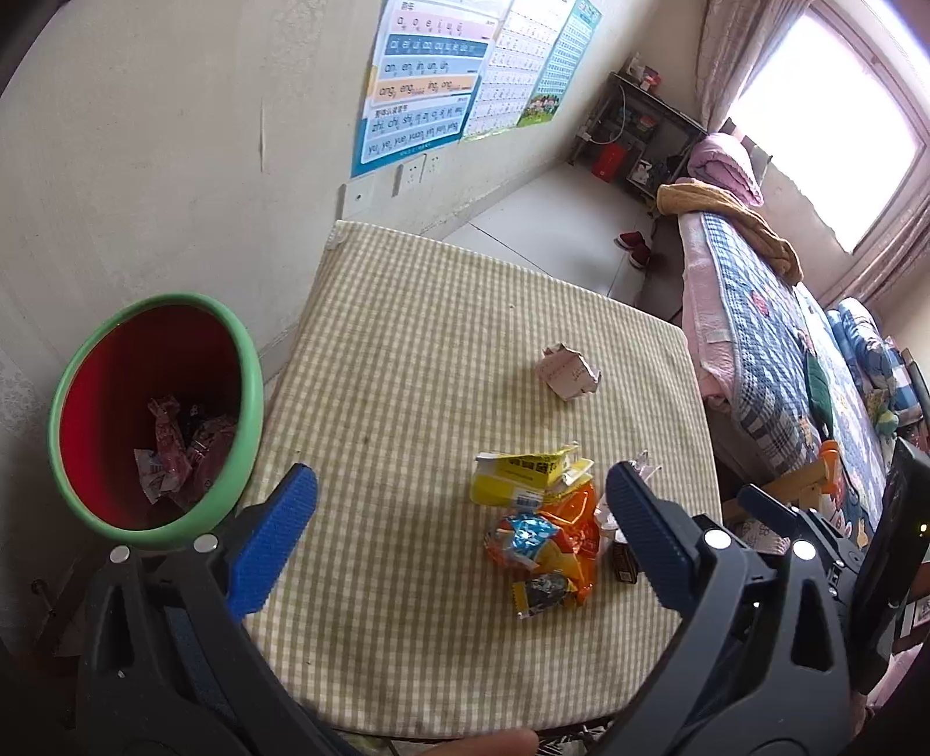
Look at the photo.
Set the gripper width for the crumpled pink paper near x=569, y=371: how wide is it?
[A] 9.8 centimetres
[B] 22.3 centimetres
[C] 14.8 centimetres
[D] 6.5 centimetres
D

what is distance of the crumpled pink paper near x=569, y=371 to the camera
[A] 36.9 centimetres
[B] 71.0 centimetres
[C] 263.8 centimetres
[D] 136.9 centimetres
A

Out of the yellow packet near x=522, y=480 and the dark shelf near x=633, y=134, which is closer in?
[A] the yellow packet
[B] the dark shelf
A

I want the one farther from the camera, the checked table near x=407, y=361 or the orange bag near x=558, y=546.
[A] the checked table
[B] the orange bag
A

